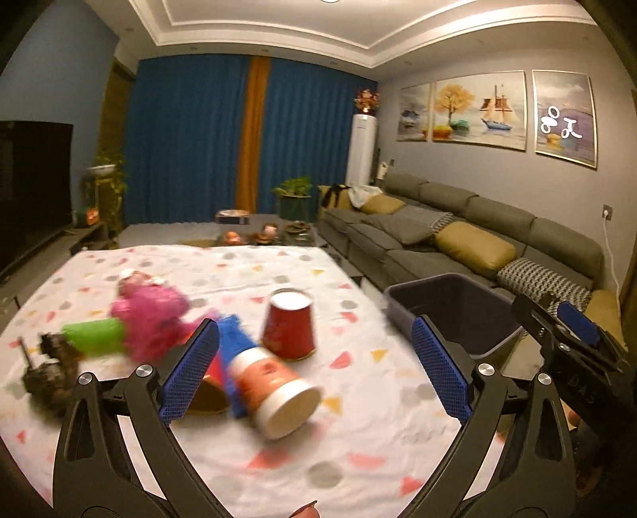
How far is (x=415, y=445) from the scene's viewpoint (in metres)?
0.181

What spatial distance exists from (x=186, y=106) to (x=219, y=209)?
1.531 m

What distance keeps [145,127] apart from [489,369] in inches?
143.19

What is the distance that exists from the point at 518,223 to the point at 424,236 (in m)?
0.792

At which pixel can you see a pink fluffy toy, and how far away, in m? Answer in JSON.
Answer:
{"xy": [153, 315], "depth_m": 0.198}

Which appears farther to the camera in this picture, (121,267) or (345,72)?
(345,72)

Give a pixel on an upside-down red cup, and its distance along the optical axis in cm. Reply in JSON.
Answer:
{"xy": [290, 325], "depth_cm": 28.3}

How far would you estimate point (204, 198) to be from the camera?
294.8cm

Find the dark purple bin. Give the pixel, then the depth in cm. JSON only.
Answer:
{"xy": [454, 309], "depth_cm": 48.5}

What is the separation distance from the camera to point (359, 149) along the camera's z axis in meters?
3.156

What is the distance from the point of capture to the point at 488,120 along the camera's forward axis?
5.142 feet

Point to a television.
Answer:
[32,187]

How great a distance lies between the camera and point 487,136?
1.625 m

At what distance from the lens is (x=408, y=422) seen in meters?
0.213

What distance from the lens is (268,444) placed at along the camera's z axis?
18.0 centimetres

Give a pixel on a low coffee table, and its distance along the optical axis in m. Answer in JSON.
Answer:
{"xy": [259, 235], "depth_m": 1.403}

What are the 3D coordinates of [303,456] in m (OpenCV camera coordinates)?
(-0.012, 0.193, 0.171)

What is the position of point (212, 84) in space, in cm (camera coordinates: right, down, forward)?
(-136.5, -224.1, 242.1)

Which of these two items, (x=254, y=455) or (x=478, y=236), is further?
(x=478, y=236)

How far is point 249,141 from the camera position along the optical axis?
290.9 centimetres

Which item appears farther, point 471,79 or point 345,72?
point 345,72

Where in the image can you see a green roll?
[94,337]

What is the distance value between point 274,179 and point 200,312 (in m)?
3.085
